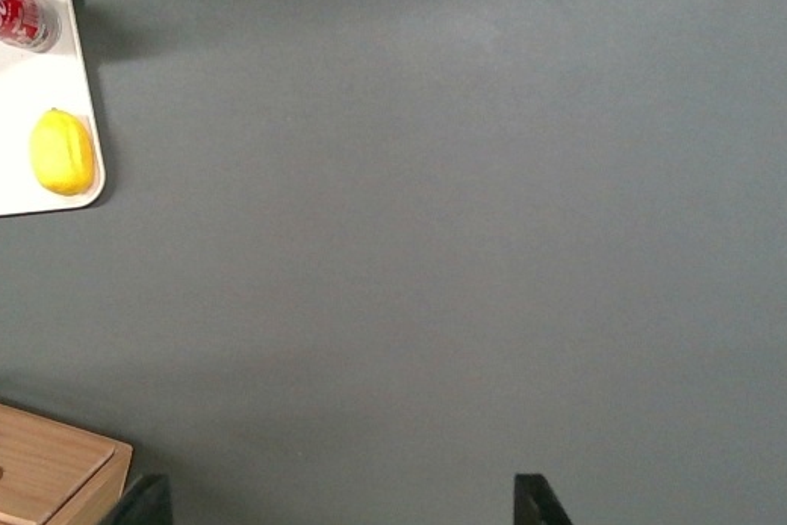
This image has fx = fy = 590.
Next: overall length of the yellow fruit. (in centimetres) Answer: 8.0
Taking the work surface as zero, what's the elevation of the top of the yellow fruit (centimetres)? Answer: 3.5
